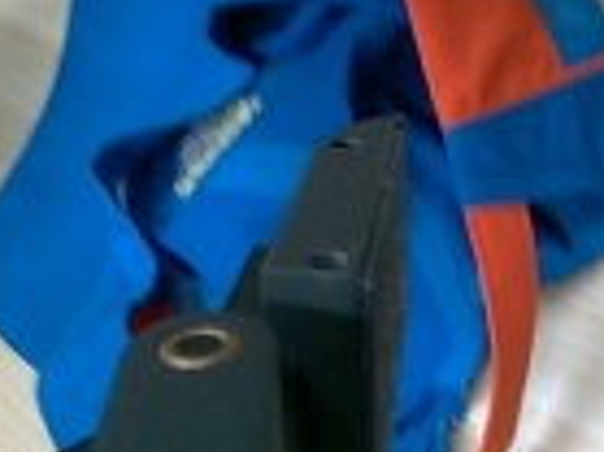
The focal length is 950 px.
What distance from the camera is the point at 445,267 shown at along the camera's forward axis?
240mm

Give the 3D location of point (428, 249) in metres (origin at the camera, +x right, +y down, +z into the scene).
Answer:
(0.033, 0.006, 0.244)

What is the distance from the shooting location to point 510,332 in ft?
0.683

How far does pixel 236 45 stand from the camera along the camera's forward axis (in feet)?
0.966

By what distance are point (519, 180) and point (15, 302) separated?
17.9cm

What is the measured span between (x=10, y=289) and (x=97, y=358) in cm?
6.8

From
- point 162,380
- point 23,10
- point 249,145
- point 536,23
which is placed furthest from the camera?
point 23,10

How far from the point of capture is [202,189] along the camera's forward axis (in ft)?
0.878

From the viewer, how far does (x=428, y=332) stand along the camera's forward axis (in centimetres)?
24.4

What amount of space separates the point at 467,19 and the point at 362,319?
0.151 metres

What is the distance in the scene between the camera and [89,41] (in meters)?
0.365

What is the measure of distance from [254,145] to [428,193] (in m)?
0.047

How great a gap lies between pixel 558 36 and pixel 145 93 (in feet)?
0.545

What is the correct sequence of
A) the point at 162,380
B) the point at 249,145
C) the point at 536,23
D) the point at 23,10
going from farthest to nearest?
the point at 23,10 > the point at 249,145 > the point at 536,23 > the point at 162,380

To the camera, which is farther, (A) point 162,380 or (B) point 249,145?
(B) point 249,145

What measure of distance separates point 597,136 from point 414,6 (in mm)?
52

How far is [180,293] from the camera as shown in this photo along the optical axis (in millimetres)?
288

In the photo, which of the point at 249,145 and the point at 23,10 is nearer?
the point at 249,145

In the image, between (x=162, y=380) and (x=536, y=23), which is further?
(x=536, y=23)

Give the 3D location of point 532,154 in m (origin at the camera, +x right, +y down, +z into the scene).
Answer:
(0.052, -0.016, 0.208)

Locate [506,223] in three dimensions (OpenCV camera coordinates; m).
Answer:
(0.045, 0.000, 0.206)

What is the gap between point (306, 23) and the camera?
0.913ft

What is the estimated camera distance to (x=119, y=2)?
346mm
